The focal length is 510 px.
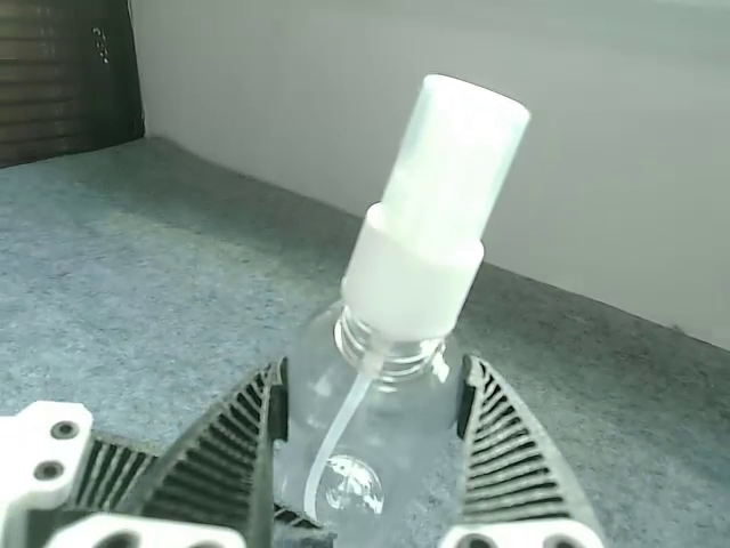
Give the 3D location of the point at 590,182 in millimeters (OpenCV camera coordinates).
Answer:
(178, -77, 433)

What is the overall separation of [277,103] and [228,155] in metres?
0.12

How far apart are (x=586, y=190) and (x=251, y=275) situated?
0.30 m

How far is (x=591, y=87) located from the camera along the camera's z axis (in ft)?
1.33

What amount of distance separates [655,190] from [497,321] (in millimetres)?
160

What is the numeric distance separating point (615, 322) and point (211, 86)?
52.7cm

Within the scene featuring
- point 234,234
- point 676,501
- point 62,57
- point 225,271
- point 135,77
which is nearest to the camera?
point 676,501

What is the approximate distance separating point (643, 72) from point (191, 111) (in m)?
0.53

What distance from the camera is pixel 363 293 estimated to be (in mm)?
99

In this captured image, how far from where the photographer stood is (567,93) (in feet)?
1.36

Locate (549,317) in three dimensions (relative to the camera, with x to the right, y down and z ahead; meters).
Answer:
(0.146, 0.037, 0.437)

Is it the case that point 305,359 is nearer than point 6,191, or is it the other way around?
point 305,359

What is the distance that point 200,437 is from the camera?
8.9cm

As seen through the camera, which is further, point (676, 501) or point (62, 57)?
point (62, 57)

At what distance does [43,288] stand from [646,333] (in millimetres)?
487

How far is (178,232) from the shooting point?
20.00 inches

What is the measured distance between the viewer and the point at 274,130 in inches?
23.90

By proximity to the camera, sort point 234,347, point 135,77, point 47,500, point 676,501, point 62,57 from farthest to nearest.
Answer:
point 135,77
point 62,57
point 234,347
point 676,501
point 47,500

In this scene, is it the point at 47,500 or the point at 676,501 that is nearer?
the point at 47,500

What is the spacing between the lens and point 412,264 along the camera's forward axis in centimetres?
9.3

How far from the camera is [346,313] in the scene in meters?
0.11

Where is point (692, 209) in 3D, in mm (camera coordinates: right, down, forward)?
(243, -50, 398)

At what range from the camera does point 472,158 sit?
0.290 ft
